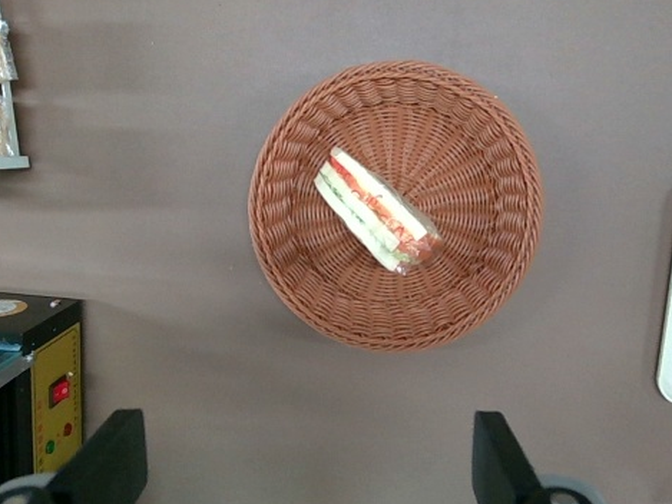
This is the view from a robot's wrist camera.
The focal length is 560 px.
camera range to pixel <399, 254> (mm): 488
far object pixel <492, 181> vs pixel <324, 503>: pixel <324, 503>
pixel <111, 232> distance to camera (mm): 630
